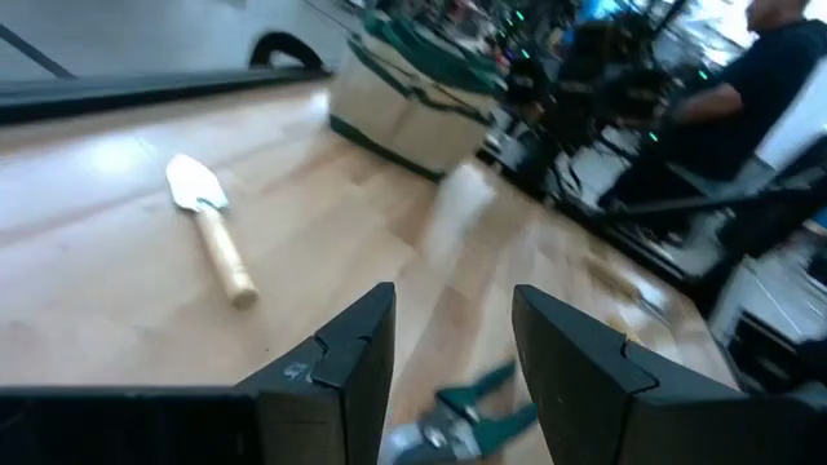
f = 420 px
### If a perception system reported the wooden-handled trowel at (199,195)'s side relative to the gripper in the camera view without error, which side would it report, left or right?
A. right
B. left
B

### Would a gripper nudging the wooden-handled trowel at (199,195) straight to the image's vertical midline push it right or left?
A. left
B. right
B

### Rotate this image 180 degrees: would the dark green-handled pruner at (455,437) then appear higher than the wooden-handled trowel at (199,195)?
A. yes
B. no
A

